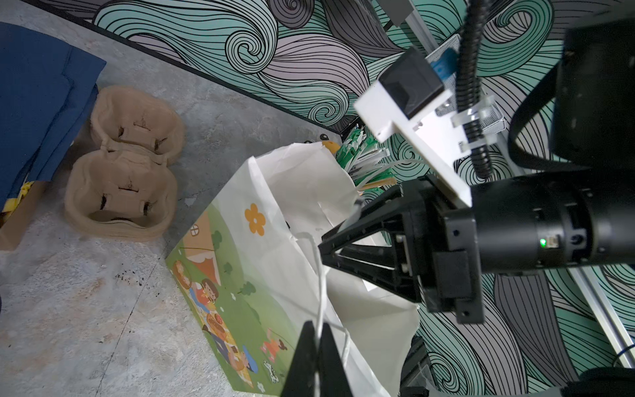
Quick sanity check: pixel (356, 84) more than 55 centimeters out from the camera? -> yes
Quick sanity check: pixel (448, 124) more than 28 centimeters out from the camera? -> no
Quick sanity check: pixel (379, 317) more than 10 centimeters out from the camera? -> yes
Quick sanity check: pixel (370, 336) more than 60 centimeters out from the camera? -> no
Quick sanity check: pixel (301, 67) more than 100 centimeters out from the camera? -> no
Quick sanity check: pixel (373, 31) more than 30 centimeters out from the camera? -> yes
